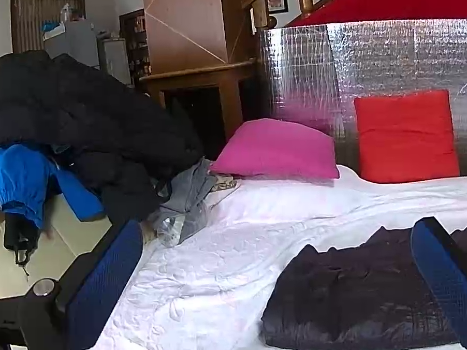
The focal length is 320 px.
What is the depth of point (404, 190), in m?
0.975
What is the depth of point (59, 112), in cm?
64.2
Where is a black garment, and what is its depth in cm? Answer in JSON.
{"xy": [363, 298], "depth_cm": 46.7}
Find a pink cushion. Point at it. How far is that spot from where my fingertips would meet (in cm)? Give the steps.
Where the fingertips would meet: pixel (274, 210), depth ≈ 13.1 cm
Pink cushion: pixel (265, 146), depth ≈ 100.7 cm
Forward = object depth − fingertip depth = 100.7 − 13.1 = 87.6 cm
Right of the fingertips ≈ -2.8 cm
Down from the fingertips ≈ 2.5 cm
Total distance = √(forward² + right² + down²) = √(87.6² + (-2.8)² + 2.5²) = 87.7 cm
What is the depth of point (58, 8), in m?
3.706
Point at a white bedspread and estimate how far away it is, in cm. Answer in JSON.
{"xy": [179, 343], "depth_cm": 47.9}
